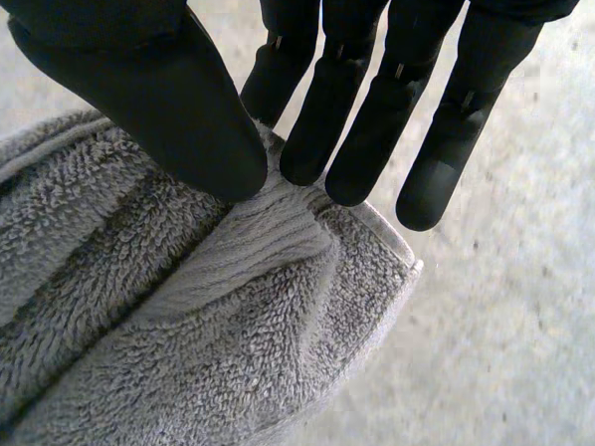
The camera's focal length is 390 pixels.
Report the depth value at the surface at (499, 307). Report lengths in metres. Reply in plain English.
From the viewpoint of this photo, the surface at (499, 307) is 0.578 metres away.
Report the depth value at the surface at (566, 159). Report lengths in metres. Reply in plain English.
From the viewpoint of this photo, the surface at (566, 159) is 0.599 metres away.
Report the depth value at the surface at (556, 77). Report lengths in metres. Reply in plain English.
From the viewpoint of this photo, the surface at (556, 77) is 0.620 metres away.
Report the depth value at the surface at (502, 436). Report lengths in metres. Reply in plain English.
From the viewpoint of this photo, the surface at (502, 436) is 0.552 metres away.
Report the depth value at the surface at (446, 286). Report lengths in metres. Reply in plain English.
From the viewpoint of this photo, the surface at (446, 286) is 0.588 metres away.
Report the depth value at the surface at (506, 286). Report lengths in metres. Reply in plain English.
From the viewpoint of this photo, the surface at (506, 286) is 0.581 metres away.
